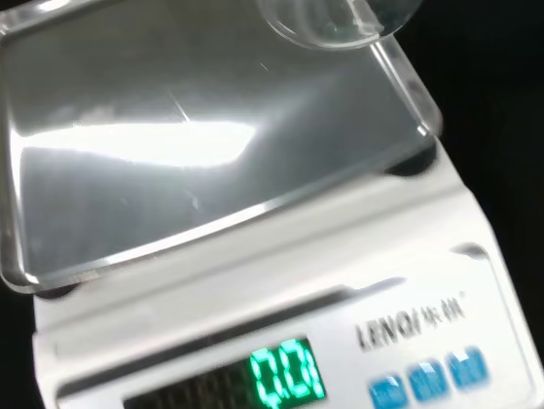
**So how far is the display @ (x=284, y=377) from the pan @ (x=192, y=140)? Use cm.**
10.6 centimetres.

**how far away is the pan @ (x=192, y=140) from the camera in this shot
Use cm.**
25.8 centimetres.

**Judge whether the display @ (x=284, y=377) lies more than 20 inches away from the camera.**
Nope.

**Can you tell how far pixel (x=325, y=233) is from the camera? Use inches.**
9.6 inches.

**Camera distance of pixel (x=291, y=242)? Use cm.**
24.5 centimetres.

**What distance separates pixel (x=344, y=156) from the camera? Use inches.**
9.7 inches.

